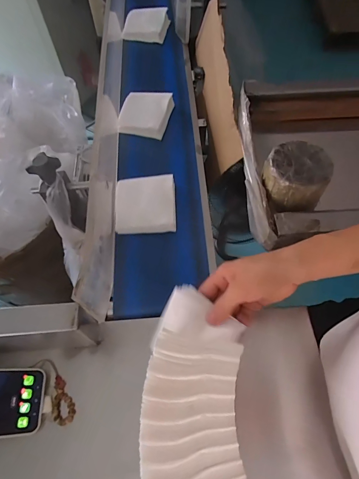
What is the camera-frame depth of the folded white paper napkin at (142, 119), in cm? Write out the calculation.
Edges: (118, 115), (170, 115)
True size parallel to the image plane ≈ 10.1 cm
Apparent size = 170 − 118 = 52 px
Focal length ≈ 320 px
Distance = focal length × true size / apparent size = 320 × 10.1 / 52 = 62.2 cm
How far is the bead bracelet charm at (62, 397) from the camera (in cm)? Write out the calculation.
Edges: (61, 376), (58, 425)
True size parallel to the image plane ≈ 6.2 cm
Apparent size = √((61 − 58)² + (425 − 376)²) = 49 px
Distance = focal length × true size / apparent size = 320 × 6.2 / 49 = 40.5 cm
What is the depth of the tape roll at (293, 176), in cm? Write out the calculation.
Edges: (261, 175), (332, 175)
True size parallel to the image plane ≈ 10.1 cm
Apparent size = 332 − 261 = 71 px
Distance = focal length × true size / apparent size = 320 × 10.1 / 71 = 45.5 cm
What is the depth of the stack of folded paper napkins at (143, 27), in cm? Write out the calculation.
Edges: (124, 25), (169, 25)
True size parallel to the image plane ≈ 11.0 cm
Apparent size = 169 − 124 = 45 px
Distance = focal length × true size / apparent size = 320 × 11.0 / 45 = 78.2 cm
